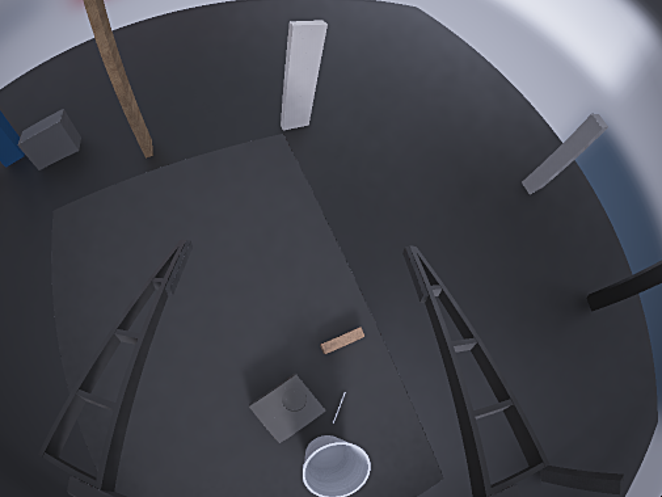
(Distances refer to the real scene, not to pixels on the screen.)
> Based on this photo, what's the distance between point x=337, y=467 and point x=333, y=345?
0.198 metres
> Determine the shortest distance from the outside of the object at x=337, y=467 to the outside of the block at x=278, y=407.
0.029 metres
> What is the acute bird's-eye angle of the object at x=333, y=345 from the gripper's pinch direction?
23 degrees
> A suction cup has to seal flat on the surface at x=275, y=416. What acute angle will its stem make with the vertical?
0 degrees
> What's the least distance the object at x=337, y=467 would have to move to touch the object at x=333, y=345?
0.127 metres
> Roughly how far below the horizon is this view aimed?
65 degrees
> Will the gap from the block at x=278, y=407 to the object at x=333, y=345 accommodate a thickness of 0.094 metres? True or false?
False
